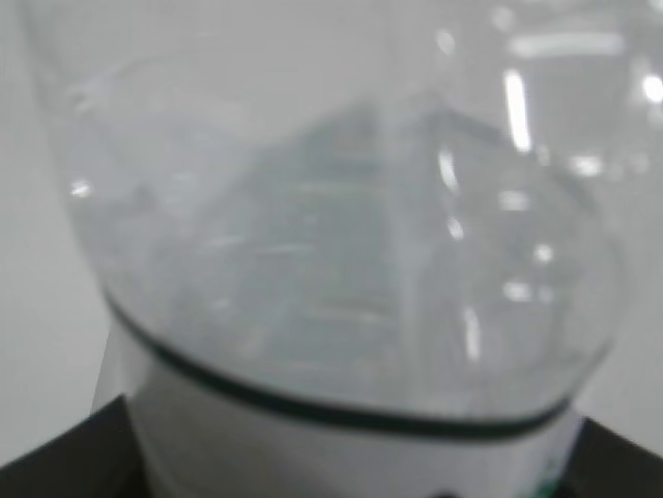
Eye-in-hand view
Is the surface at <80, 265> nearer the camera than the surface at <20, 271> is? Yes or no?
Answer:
no
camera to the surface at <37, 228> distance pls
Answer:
37 centimetres
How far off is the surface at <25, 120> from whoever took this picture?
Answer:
36 centimetres
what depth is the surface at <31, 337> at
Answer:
36 centimetres
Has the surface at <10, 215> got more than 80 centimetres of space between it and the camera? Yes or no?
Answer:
no
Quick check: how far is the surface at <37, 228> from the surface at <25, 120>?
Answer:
8 centimetres
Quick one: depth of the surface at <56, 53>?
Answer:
38 centimetres
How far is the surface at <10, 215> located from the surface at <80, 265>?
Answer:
7 centimetres
